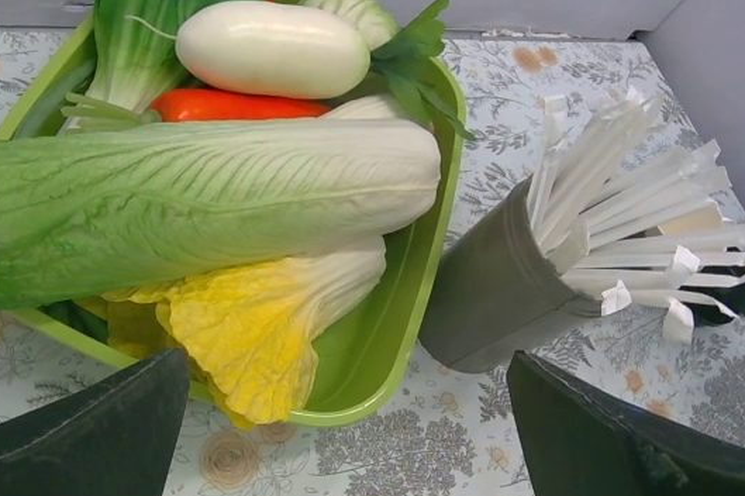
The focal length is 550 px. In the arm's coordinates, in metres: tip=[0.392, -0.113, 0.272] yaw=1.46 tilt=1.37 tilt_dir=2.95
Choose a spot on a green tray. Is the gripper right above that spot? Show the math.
Green tray: pixel (366, 348)
Where the gripper would land: (208, 489)
Offset right in the picture ≈ 0.097 m
Offset up in the picture ≈ 0.100 m
Picture right, in the arm's axes = (cos(yaw), sin(yaw)) = (cos(1.46), sin(1.46)) = (0.111, 0.994)
Picture up, in the arm's axes = (-sin(yaw), cos(yaw)) = (-0.994, 0.111)
Move = offset right * picture right + offset up * picture up = 0.097 * (0.111, 0.994) + 0.100 * (-0.994, 0.111) = (-0.089, 0.108) m
Target = tip + move = (0.392, -0.113) + (-0.089, 0.108) = (0.303, -0.005) m
Distance to move = sqrt((-0.089)^2 + 0.108^2) = 0.140 m
Lined up (within 0.02 m)? 0.140 >= 0.02, so no
